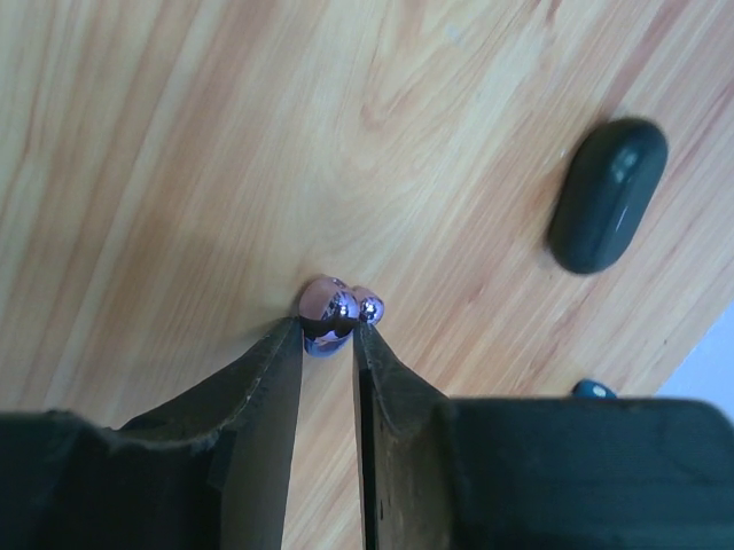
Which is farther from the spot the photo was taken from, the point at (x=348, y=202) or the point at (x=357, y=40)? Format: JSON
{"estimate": "point at (x=348, y=202)"}
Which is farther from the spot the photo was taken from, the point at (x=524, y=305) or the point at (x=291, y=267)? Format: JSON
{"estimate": "point at (x=524, y=305)"}
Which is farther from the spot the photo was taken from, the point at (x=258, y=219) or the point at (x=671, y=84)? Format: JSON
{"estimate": "point at (x=671, y=84)"}
